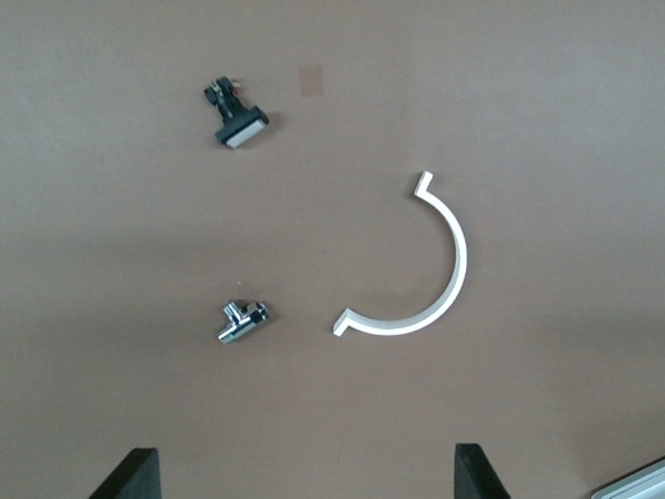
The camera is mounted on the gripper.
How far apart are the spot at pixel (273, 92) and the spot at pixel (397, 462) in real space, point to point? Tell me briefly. Around 43.2 cm, point to point.
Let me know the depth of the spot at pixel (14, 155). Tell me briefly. Roughly 53.2 cm from the viewpoint.
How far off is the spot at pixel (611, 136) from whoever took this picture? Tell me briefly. About 50.3 cm from the camera.
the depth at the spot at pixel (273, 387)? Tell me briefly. Around 56.3 cm.
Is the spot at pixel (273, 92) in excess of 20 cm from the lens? Yes
